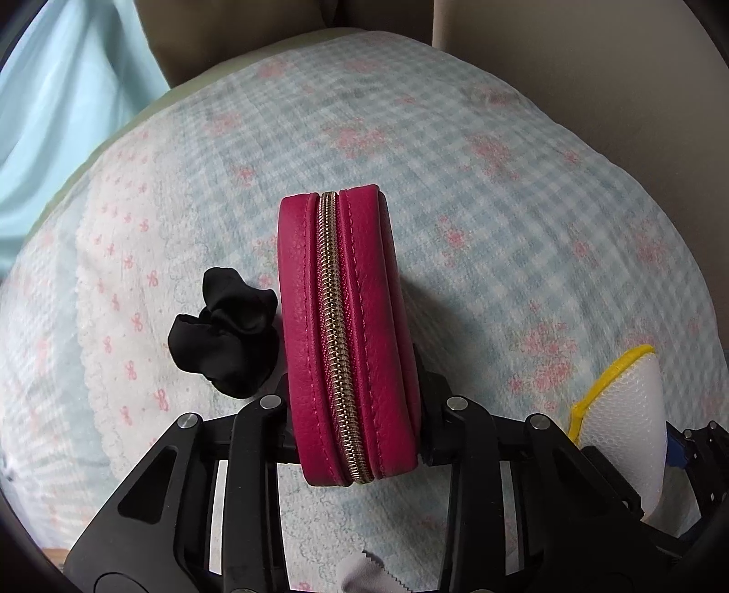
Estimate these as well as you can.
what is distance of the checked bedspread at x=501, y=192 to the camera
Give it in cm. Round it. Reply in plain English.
The camera sees the checked bedspread at x=501, y=192 at a depth of 18 cm.
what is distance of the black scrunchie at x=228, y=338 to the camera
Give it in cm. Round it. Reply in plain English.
The camera sees the black scrunchie at x=228, y=338 at a depth of 11 cm.
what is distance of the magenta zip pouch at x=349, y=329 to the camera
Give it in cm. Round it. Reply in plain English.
The camera sees the magenta zip pouch at x=349, y=329 at a depth of 7 cm.
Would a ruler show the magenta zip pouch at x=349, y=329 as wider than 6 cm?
No
